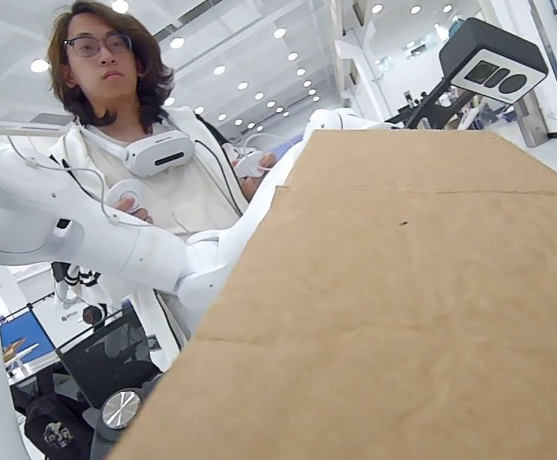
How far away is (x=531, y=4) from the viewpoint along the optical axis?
9.251 ft

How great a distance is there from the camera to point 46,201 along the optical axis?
1.405 feet

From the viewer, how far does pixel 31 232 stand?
0.429m

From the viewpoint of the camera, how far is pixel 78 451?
1.278m

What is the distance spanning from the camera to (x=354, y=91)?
5.199 metres

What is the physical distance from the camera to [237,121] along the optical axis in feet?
17.834

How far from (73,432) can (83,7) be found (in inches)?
53.46

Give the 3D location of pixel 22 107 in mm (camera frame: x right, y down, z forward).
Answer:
(-3245, -1521, 4593)

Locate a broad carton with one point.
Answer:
(459,368)

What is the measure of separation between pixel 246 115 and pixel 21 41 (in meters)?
2.722

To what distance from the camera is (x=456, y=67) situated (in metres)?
0.214

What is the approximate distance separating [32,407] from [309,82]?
16.481ft

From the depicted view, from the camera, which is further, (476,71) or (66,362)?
(66,362)

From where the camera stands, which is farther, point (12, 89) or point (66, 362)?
point (12, 89)

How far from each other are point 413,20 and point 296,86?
1.971 meters

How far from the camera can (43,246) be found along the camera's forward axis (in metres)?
0.446

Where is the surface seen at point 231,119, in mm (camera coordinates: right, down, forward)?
(-789, -1610, 5432)
